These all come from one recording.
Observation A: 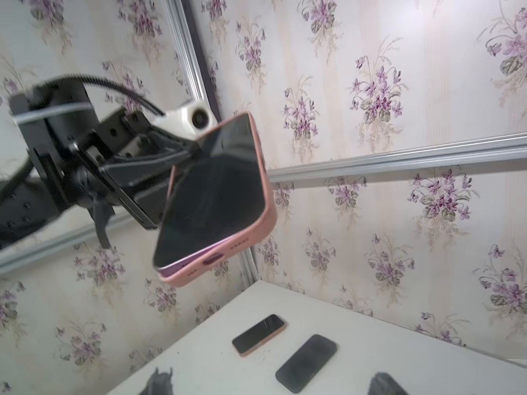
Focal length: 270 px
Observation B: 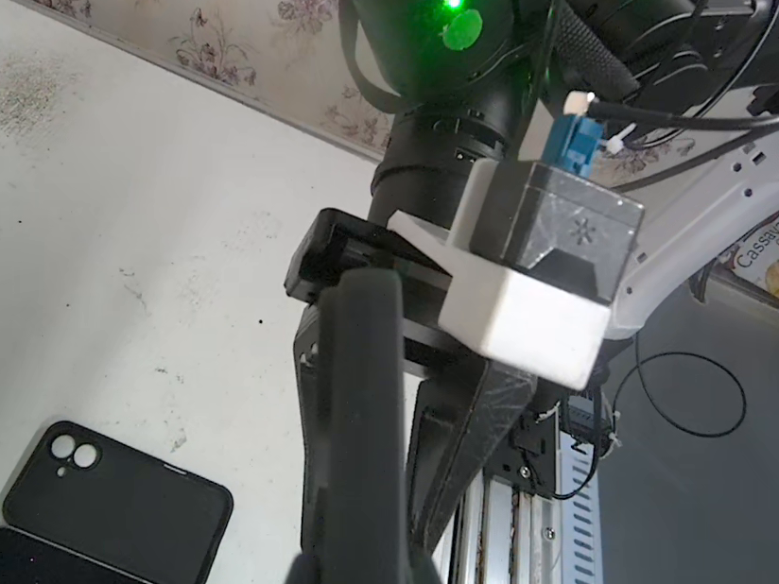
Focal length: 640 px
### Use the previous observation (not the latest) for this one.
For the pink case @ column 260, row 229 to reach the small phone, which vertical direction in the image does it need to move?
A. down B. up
A

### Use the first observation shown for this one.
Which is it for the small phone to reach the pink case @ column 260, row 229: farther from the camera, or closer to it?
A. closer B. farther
A

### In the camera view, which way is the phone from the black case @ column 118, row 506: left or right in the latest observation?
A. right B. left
A

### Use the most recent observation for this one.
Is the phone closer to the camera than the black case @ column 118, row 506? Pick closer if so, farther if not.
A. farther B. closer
B

